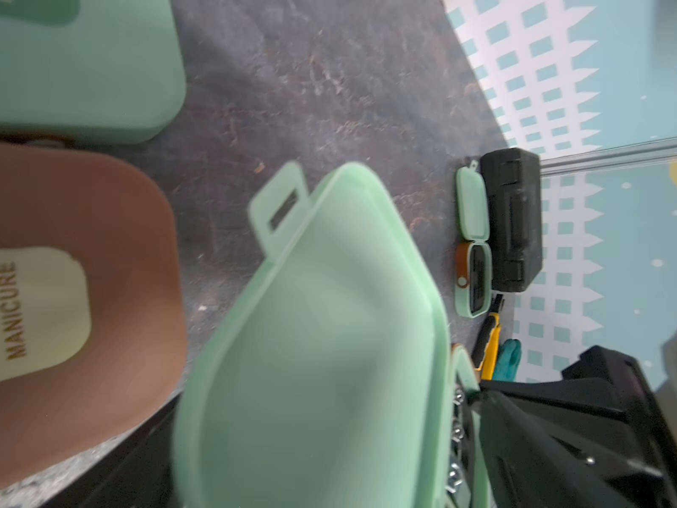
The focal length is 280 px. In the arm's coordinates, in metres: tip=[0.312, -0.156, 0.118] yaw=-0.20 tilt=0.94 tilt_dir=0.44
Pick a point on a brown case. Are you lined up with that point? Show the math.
Brown case: pixel (61, 198)
Where the gripper would land if lowered straight down: (206, 345)
Error right in the image ≈ -0.064 m
Error up in the image ≈ 0.068 m
Image right, in the arm's axes = (cos(yaw), sin(yaw)) = (cos(-0.20), sin(-0.20)) = (0.980, -0.199)
Image up, in the arm's axes = (-sin(yaw), cos(yaw)) = (0.199, 0.980)
Move = error right × image right + error up × image up = -0.064 × (0.980, -0.199) + 0.068 × (0.199, 0.980) = (-0.049, 0.079) m
Goal = tip + move = (0.312, -0.156) + (-0.049, 0.079) = (0.263, -0.077) m
Length of the move = √((-0.049)² + 0.079²) = 0.093 m
Lined up (within 0.02 m)? 0.093 ≥ 0.02, so no
